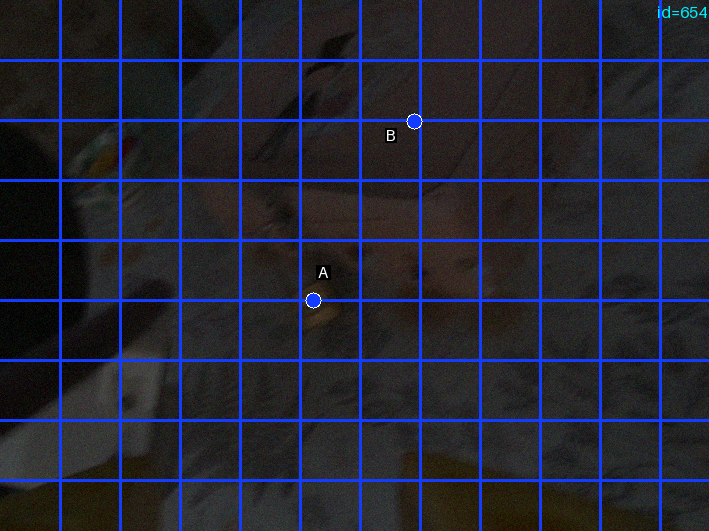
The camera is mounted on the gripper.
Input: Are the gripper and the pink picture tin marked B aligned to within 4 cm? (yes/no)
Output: No
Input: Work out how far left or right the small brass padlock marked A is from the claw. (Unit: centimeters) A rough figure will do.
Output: right 3
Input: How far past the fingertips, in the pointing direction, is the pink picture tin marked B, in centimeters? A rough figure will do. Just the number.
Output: 23
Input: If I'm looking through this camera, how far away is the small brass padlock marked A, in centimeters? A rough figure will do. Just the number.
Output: 35
